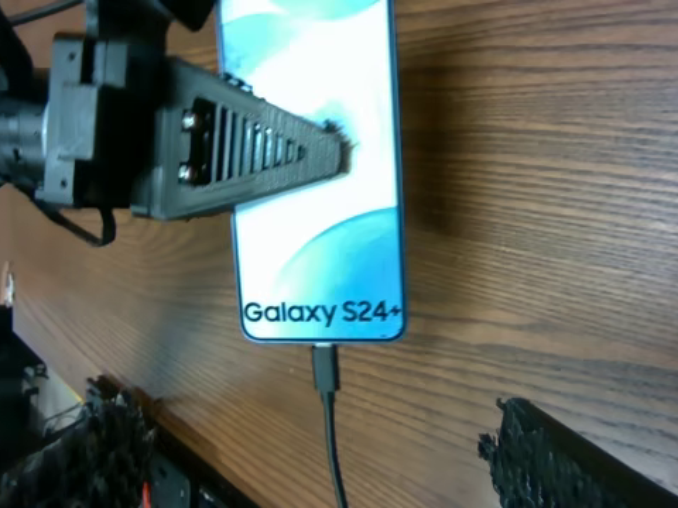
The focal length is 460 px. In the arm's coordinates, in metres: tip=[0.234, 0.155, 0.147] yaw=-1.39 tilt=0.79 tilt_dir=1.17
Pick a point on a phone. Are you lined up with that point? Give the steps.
Phone: at (308, 48)
Spot straight below the gripper: (550, 319)
Gap right in the picture ≈ -0.068 m
Gap up in the picture ≈ 0.114 m
Picture right, in the arm's axes = (cos(yaw), sin(yaw)) = (cos(-1.39), sin(-1.39)) = (0.180, -0.984)
Picture up, in the arm's axes = (-sin(yaw), cos(yaw)) = (0.984, 0.180)
Move = gap right × picture right + gap up × picture up = -0.068 × (0.180, -0.984) + 0.114 × (0.984, 0.180) = (0.100, 0.087) m
New position = tip + move = (0.234, 0.155) + (0.100, 0.087) = (0.334, 0.242) m
Distance to move = √(0.100² + 0.087²) = 0.133 m
Lined up (within 0.02 m)? 0.133 ≥ 0.02, so no
